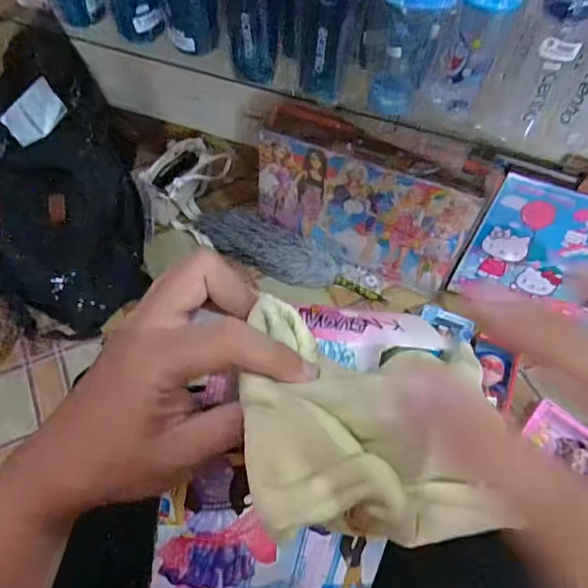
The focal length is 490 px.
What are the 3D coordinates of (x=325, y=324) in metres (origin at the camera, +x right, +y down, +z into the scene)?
(0.016, 0.016, 0.251)

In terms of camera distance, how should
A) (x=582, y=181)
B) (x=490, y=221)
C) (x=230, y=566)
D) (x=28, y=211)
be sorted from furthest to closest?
1. (x=28, y=211)
2. (x=490, y=221)
3. (x=582, y=181)
4. (x=230, y=566)

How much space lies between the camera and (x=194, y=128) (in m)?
1.242

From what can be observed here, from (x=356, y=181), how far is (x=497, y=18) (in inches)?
18.95

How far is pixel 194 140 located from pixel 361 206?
48.8 cm

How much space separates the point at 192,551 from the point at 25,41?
1179 mm

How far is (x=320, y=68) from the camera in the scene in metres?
0.681

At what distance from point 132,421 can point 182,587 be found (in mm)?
141

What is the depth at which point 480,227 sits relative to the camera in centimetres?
106.8

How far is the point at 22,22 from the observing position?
1.044 m

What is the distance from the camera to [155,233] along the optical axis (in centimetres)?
121.9

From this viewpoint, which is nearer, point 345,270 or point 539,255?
point 539,255

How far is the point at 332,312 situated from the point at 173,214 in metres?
1.107

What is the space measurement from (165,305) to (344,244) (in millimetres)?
1004

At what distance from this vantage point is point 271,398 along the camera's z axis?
7.90 inches

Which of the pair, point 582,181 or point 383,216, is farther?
point 383,216

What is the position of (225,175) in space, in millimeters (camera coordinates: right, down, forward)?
(-186, -319, 1312)

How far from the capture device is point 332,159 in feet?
3.344

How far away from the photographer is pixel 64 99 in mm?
1160

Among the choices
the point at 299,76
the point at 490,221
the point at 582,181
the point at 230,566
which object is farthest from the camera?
the point at 490,221

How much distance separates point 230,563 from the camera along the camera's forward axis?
27.9 cm

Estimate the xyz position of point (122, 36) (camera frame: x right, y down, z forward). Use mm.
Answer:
(-284, -424, 801)

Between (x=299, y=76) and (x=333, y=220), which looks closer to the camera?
(x=299, y=76)
